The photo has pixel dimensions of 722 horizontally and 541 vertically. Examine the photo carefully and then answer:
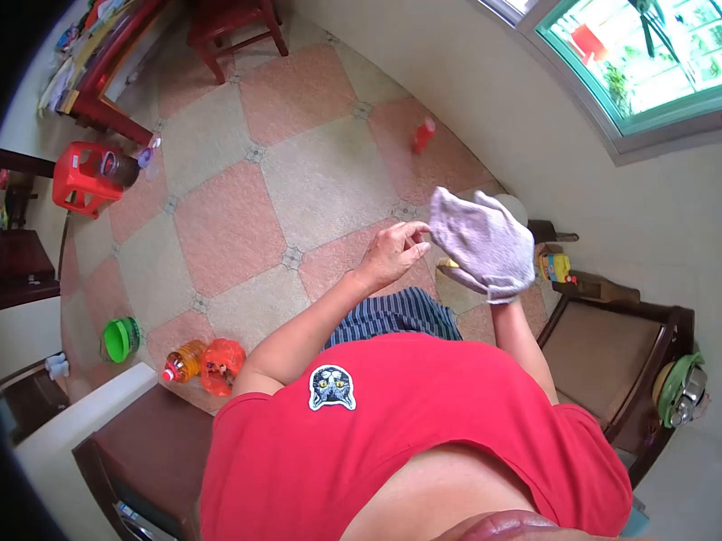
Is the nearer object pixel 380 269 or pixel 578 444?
pixel 578 444

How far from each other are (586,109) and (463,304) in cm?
107.4

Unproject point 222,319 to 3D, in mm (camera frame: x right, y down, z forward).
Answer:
(-738, 251, 1325)

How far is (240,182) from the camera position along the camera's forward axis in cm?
126.9

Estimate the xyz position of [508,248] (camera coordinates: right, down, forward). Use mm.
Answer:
(264, -41, 453)

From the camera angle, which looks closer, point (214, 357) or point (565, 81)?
point (565, 81)

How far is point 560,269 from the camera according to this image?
1.137 meters

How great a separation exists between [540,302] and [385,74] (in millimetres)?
1548

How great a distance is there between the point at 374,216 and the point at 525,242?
2.985 ft

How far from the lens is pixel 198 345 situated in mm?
1272

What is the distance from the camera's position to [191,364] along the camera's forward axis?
3.662 feet

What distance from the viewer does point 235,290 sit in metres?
1.306

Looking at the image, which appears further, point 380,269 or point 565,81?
point 565,81

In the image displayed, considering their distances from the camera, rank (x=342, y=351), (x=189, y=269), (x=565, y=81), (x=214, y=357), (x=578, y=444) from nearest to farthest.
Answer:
(x=578, y=444)
(x=342, y=351)
(x=565, y=81)
(x=214, y=357)
(x=189, y=269)

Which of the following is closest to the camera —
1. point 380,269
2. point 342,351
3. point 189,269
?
point 342,351

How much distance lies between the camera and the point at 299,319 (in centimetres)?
36.5

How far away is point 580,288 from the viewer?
3.612ft

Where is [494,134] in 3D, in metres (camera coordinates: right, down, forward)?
(0.565, -0.606, 1.018)

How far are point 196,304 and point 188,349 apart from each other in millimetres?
274

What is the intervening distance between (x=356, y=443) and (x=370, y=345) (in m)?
0.116

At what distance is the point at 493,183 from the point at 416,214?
18.43 inches

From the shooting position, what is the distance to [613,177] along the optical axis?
0.616 meters

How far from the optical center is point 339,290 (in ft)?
1.221
